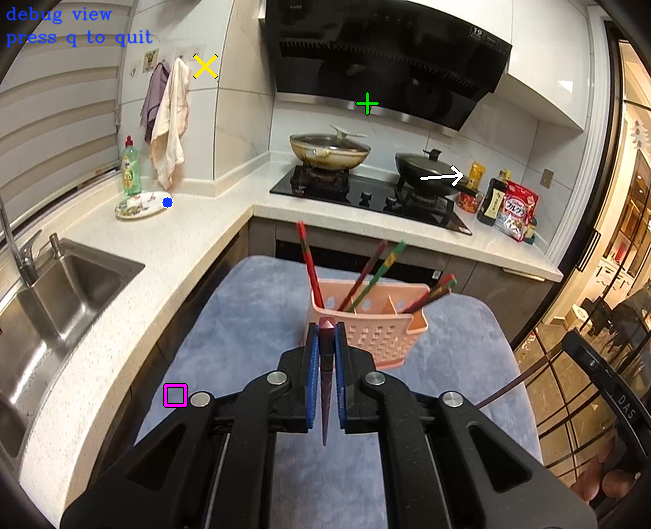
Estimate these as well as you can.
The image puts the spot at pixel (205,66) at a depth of 19.7 inches.
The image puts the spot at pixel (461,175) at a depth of 33.1 inches.
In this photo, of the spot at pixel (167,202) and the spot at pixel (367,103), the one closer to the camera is the spot at pixel (167,202).
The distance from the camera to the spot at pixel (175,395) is 11.4 inches.
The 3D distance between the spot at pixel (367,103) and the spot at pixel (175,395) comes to 47.8 inches.
